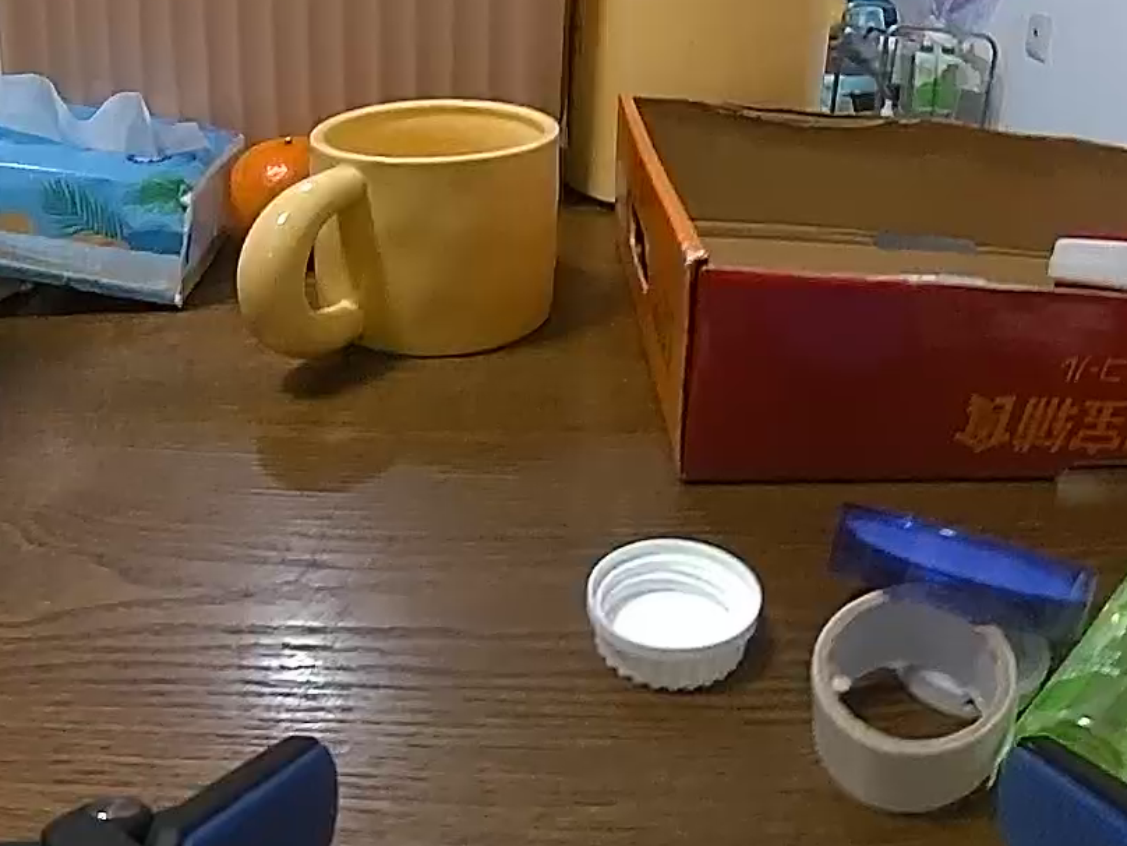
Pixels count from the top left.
- From the camera's view, does putting your hand on the left side of the tissue pack at (105, 197) and pushing move the tissue pack at (105, 197) toward the white jar lid at (671, 606)?
[a] no [b] yes
- b
- With one ping from a sonar on the camera, would it pick up the echo off the tissue pack at (105, 197) after the one off the white jar lid at (671, 606)?
[a] no [b] yes
- b
- A graduated filter darkens the photo progressively toward its bottom edge. Which of the white jar lid at (671, 606) or the tissue pack at (105, 197) gets darkened more?
[a] the tissue pack [b] the white jar lid
- b
- Someone behind the camera has a finger on the tissue pack at (105, 197). Should I tell them to slide it left or right to reach the white jar lid at (671, 606)?
[a] right [b] left
- a
